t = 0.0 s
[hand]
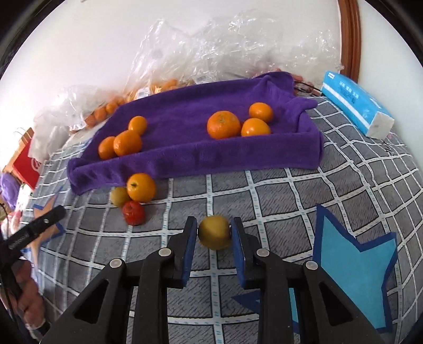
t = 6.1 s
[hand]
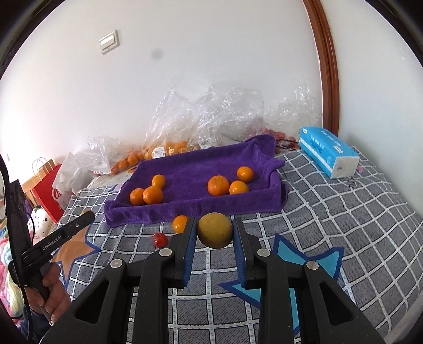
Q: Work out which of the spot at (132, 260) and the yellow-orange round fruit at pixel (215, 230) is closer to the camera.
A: The yellow-orange round fruit at pixel (215, 230).
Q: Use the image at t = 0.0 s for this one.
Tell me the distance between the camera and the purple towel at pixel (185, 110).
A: 28.0 centimeters.
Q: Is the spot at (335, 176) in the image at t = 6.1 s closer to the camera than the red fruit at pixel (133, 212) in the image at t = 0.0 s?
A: No.
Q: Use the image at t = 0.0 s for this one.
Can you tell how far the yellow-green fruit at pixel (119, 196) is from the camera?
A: 15.6 centimeters.
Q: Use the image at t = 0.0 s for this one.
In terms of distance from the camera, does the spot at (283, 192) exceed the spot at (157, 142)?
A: No.
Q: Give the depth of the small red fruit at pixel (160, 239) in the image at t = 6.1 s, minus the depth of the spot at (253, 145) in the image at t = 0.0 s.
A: 7.8 centimeters.
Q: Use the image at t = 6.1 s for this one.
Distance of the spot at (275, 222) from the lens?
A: 24.0 centimeters.
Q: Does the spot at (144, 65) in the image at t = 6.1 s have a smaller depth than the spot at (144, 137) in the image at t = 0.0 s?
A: No.
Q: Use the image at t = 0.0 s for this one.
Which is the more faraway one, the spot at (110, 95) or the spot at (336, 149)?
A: The spot at (110, 95).
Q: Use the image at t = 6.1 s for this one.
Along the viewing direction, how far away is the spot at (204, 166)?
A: 41.2 centimeters.
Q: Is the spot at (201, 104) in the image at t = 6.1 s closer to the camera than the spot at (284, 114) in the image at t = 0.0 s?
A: No.
